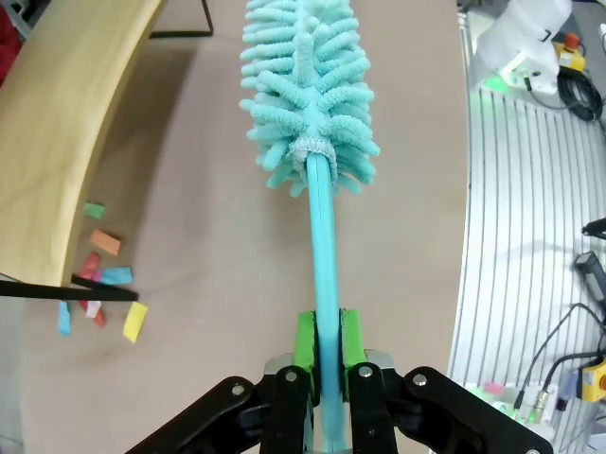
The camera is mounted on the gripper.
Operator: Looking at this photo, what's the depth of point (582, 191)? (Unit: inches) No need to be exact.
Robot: 23
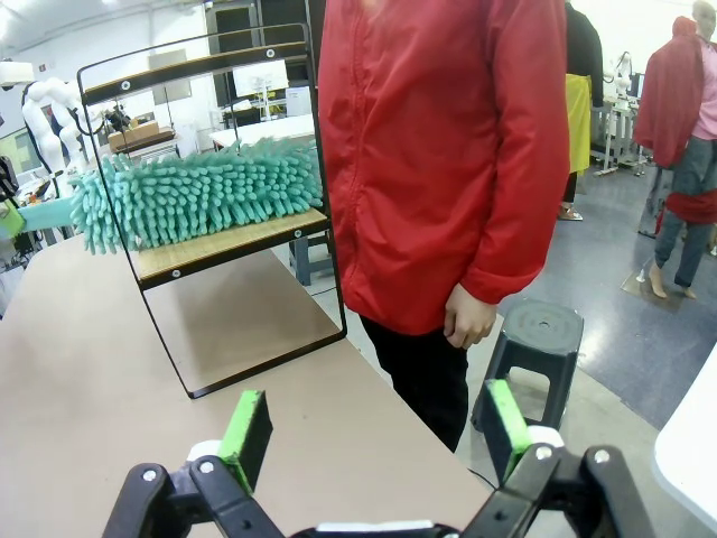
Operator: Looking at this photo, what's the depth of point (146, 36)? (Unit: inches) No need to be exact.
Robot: 186
